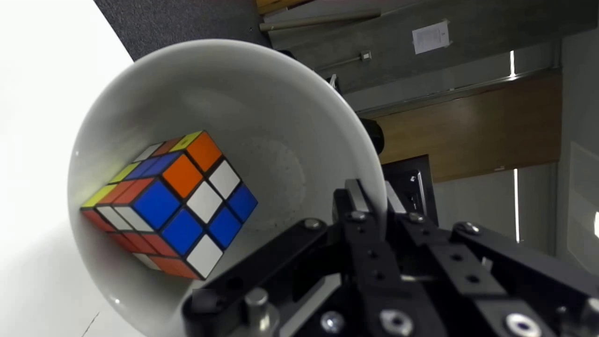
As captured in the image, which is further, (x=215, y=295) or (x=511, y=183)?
(x=511, y=183)

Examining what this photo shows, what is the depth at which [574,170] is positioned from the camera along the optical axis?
10.891ft

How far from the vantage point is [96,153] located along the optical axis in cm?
16.6

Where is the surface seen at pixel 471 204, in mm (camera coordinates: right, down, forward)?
(2119, 436, 3853)

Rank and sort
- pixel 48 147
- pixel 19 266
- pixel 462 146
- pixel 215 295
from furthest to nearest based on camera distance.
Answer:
pixel 462 146
pixel 48 147
pixel 19 266
pixel 215 295

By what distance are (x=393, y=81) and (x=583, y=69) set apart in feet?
5.51

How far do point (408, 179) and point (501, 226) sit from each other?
2355 mm

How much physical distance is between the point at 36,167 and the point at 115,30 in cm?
142.3

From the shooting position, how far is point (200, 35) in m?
2.12

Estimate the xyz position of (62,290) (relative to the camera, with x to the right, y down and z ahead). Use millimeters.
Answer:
(-160, 85, 222)

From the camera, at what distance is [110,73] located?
1.003ft

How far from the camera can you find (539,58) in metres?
3.19

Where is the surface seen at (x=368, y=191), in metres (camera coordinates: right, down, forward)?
(0.036, 0.011, 0.155)

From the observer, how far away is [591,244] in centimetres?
330.2

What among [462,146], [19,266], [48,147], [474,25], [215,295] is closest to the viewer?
[215,295]

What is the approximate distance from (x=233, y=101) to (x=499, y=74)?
12.680ft

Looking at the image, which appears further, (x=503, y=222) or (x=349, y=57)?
(x=503, y=222)

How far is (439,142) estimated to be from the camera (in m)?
3.56

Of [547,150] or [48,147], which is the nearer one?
[48,147]

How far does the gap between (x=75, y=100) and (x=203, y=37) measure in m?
2.09

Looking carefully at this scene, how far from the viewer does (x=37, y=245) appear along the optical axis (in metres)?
0.21

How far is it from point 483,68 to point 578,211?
1.83 m

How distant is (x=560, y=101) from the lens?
3.25m
